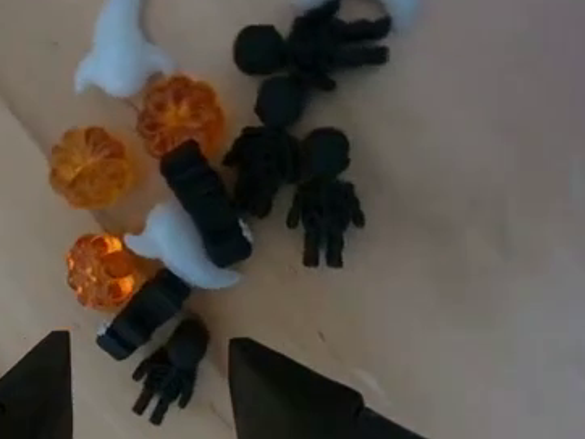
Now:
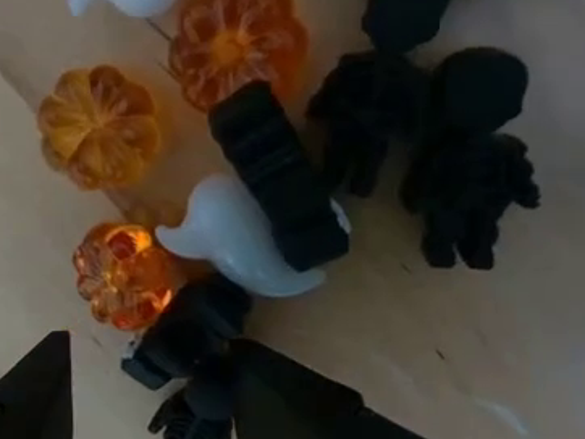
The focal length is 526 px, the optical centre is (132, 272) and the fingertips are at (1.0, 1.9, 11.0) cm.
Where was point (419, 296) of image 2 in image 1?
[301, 288]
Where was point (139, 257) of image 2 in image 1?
[112, 256]
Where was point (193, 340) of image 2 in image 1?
[151, 319]
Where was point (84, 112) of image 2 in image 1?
[80, 155]
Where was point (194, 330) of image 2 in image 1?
[152, 311]
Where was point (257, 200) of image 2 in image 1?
[193, 220]
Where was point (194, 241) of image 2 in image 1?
[150, 246]
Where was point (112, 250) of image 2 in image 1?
[93, 252]
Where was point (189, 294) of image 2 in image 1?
[146, 284]
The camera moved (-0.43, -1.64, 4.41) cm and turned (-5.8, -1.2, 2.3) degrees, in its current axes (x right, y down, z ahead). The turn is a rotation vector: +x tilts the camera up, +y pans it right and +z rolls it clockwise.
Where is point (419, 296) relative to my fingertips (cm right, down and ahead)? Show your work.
Same point in image 1: (301, 288)
Lens distortion: small
Without the rotation = (301, 288) rotated by (5.8, 1.2, -2.3) degrees = (313, 228)
Disparity in x = 313 - 419 = -106 px
Pixels from centre = 313 - 132 = 181 px
Depth = (focal length * move right - pixels from centre * move ahead) / disparity = (526 * (-0.43) - 181 * 4.41) / (-106) = (-226.18 - 798.21) / (-106) = -1024.39 / (-106) = 9.7 cm
Right of the camera = (x - centre x) * depth / focal length = (419 - 132) * 9.7 / 526 = 5.3 cm
Down from the camera = (y - centre y) * depth / focal length = (296 - 272) * 9.7 / 526 = 0.4 cm
From the fingertips = (right, down, depth) - fingertips = (5.3, 0.4, 9.7) - (1.0, 1.9, 11.0) = (4.3, -1.5, -1.3) cm
Is that point where the fingertips would close? no
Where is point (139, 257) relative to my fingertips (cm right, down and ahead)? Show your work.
Same point in image 1: (112, 256)
Lens distortion: small
Without the rotation = (112, 256) rotated by (5.8, 1.2, -2.3) degrees = (121, 203)
Disparity in y = 203 - 257 = -54 px
Pixels from centre = 203 - 272 = -69 px
Depth = (focal length * move down - pixels from centre * move ahead) / disparity = (526 * (-1.64) - (-69) * 4.41) / (-54) = (-862.64 - (-304.29)) / (-54) = -558.35 / (-54) = 10.3 cm
Right of the camera = (x - centre x) * depth / focal length = (139 - 132) * 10.3 / 526 = 0.1 cm
Down from the camera = (y - centre y) * depth / focal length = (257 - 272) * 10.3 / 526 = -0.3 cm
From the fingertips = (right, down, depth) - fingertips = (0.1, -0.3, 10.3) - (1.0, 1.9, 11.0) = (-0.9, -2.2, -0.7) cm
Is that point where the fingertips would close? no
